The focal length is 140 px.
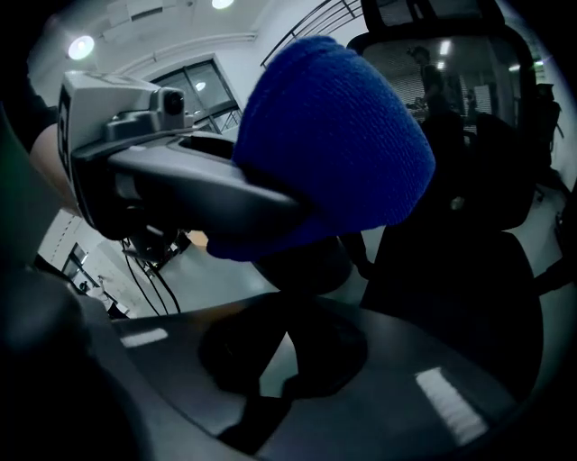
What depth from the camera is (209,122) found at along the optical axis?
2980 millimetres

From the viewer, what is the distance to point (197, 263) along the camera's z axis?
6.630ft

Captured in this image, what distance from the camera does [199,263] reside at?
6.535ft

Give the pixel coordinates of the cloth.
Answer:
(329, 135)
